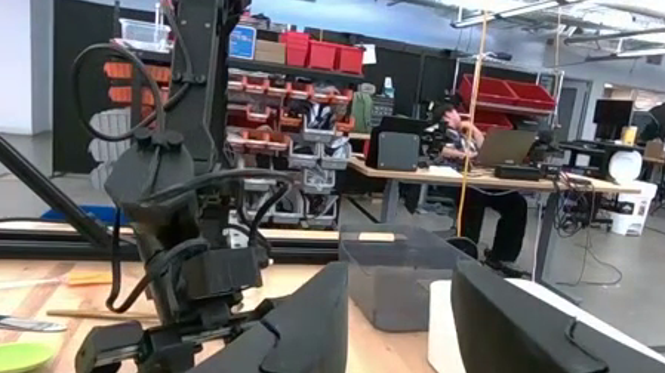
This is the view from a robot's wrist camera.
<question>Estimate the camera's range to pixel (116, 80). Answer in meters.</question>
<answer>2.64</answer>
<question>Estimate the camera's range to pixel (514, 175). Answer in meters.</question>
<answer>2.69</answer>
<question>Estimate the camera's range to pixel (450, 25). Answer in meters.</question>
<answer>5.25</answer>
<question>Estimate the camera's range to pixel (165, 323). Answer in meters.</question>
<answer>0.39</answer>
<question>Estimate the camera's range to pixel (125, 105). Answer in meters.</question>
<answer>2.67</answer>
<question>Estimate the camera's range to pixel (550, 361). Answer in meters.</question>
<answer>0.06</answer>
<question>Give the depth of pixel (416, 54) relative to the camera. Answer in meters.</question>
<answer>4.94</answer>
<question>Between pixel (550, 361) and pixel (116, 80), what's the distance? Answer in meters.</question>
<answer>2.90</answer>
